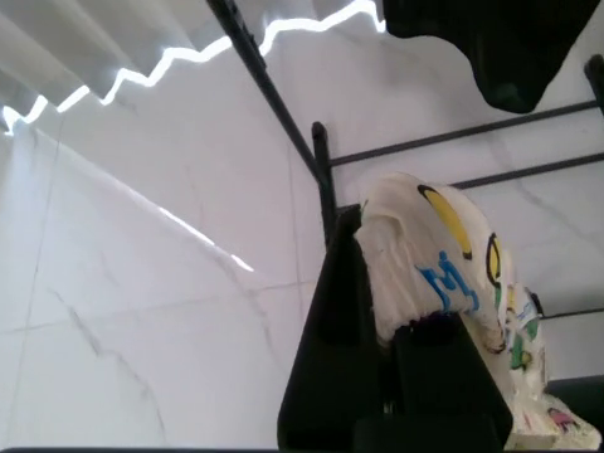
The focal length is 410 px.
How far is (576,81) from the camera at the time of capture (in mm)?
973

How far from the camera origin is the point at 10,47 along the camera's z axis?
3.787ft

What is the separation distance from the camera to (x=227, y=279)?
3.389 ft

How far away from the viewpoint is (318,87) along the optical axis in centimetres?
115.0

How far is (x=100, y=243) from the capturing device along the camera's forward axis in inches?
45.86

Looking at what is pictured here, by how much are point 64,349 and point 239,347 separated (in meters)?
0.48

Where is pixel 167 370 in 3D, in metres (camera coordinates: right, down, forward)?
(-0.319, 0.345, 0.993)

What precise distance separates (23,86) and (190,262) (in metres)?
0.81

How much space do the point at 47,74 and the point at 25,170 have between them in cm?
30.5

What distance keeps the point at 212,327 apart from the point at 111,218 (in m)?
0.45

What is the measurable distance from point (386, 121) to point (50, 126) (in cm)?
106.9

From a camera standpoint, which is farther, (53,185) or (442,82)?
(53,185)

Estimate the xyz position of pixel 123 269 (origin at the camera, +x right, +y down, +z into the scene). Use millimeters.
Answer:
(-473, 116, 1118)

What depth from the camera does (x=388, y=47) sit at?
44.55 inches

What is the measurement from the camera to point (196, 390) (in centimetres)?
95.7

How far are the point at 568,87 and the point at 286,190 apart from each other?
0.76m

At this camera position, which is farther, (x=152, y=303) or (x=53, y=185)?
(x=53, y=185)

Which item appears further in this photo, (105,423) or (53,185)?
(53,185)

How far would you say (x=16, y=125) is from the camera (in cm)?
139.9

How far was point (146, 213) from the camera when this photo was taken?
1157mm

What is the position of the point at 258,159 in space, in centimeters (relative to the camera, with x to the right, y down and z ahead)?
(-11.7, -18.3, 112.1)
